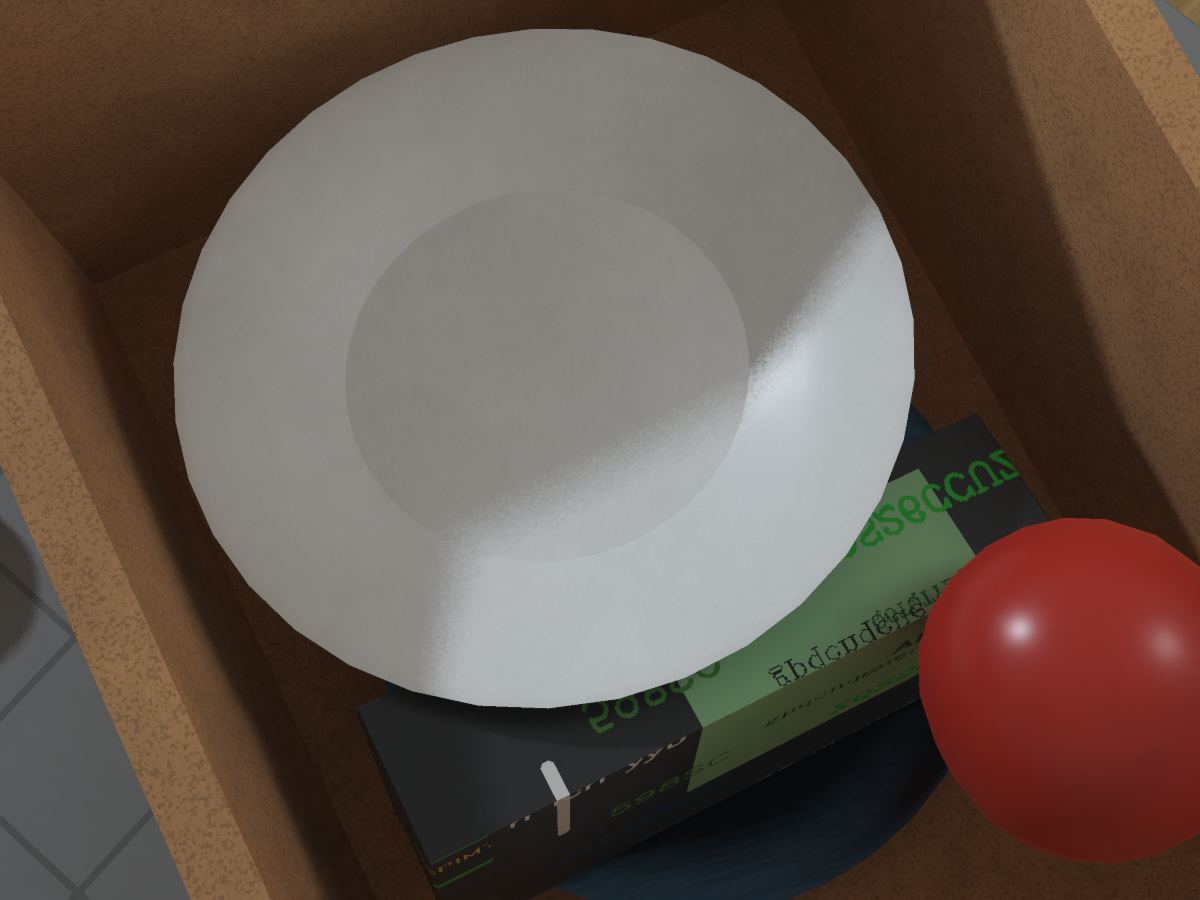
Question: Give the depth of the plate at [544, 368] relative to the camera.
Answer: ~0.415 meters

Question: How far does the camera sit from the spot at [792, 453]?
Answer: ~0.396 meters

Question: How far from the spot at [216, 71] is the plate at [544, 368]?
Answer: ~0.113 meters

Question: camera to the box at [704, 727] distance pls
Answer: ~0.376 meters

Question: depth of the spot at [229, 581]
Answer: ~0.491 meters

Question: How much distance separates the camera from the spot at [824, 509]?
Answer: ~0.384 meters

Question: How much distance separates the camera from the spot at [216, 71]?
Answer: ~0.423 meters

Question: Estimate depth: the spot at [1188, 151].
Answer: ~0.354 meters

